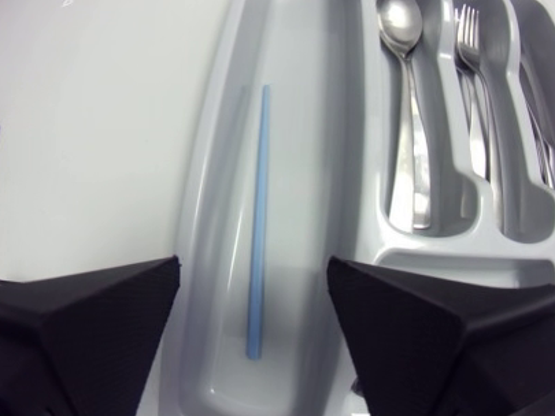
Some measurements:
### please estimate depth for the fork at 469,65
Report lengths in inches.
Around 8.0 inches

### please estimate depth for the spoon at 400,36
Report lengths in inches.
Around 7.9 inches

### please estimate depth for point 407,248
Report lengths in inches.
Around 5.3 inches

### please estimate depth for point 424,37
Report lengths in inches.
Around 7.9 inches

### please estimate depth for point 403,71
Report lengths in inches.
Around 7.9 inches

### please estimate depth for point 97,175
Report lengths in inches.
Around 8.0 inches

